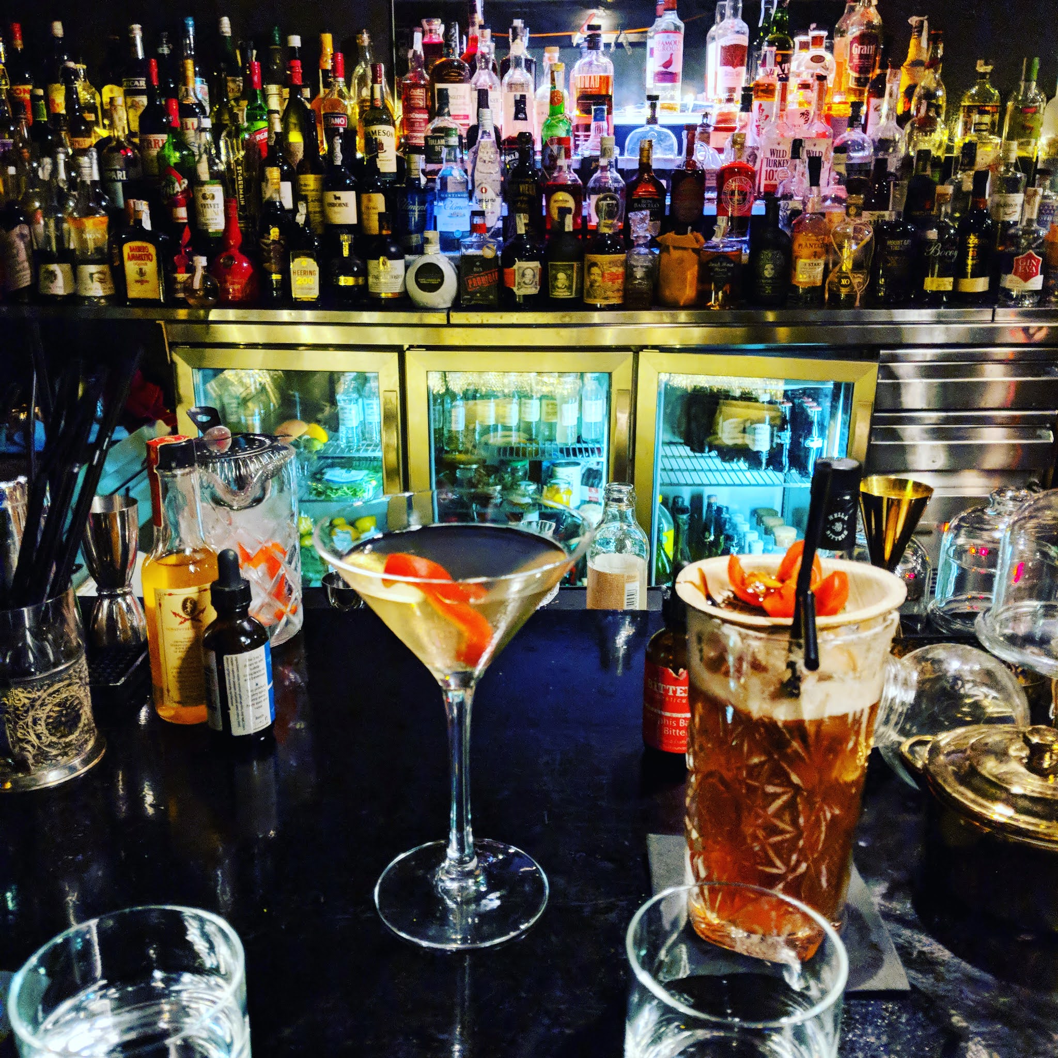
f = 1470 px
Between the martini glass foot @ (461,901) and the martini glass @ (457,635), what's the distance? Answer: 11.5 cm
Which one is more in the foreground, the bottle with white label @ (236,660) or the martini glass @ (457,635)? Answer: the martini glass
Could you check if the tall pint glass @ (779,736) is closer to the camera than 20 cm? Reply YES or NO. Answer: NO
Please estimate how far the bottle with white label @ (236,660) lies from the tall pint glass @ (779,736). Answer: 28.8 cm
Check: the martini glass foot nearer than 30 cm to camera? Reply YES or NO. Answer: NO
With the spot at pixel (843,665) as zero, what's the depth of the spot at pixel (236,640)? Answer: 16.6 cm
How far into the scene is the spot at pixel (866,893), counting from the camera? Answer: 61.8 cm
